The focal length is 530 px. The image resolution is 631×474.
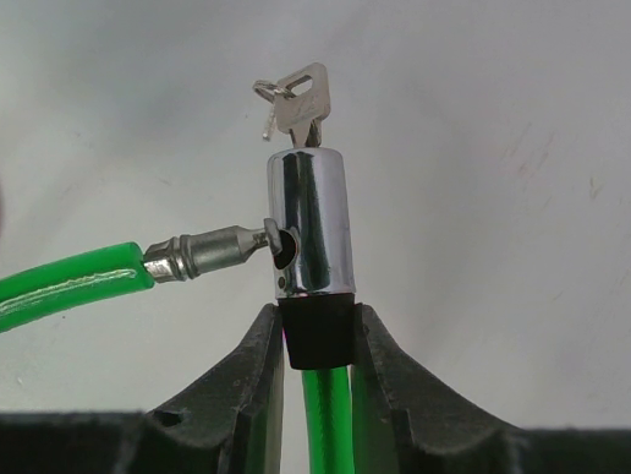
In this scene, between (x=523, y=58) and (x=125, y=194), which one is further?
(x=523, y=58)

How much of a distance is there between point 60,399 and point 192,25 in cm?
17.3

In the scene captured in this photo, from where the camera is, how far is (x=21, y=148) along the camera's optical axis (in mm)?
221

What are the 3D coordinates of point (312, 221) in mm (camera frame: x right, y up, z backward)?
(-1, 4, -137)

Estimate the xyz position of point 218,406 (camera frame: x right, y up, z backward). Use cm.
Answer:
(-1.4, -2.5, -7.7)

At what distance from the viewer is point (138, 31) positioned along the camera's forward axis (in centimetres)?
23.2

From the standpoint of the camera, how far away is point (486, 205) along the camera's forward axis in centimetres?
27.3

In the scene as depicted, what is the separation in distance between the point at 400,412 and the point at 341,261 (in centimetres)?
6.8

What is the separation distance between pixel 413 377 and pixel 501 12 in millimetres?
247

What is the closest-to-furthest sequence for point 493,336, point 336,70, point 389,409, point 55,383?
point 389,409, point 55,383, point 336,70, point 493,336

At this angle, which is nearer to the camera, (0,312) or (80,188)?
(0,312)

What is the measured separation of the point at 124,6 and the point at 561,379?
287 mm

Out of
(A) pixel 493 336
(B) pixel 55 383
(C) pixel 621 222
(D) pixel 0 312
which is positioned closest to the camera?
(D) pixel 0 312

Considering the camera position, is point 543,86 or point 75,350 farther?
point 543,86

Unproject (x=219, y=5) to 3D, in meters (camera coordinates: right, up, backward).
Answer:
(-0.043, 0.104, -0.241)

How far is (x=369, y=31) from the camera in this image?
0.258m

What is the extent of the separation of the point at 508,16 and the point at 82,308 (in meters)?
0.254

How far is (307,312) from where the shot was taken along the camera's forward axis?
0.446 feet

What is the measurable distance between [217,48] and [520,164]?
0.164 metres

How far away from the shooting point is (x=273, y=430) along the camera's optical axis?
0.066 meters

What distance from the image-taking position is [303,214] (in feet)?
0.451

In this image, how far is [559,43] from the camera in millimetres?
285

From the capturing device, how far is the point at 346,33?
0.255 meters
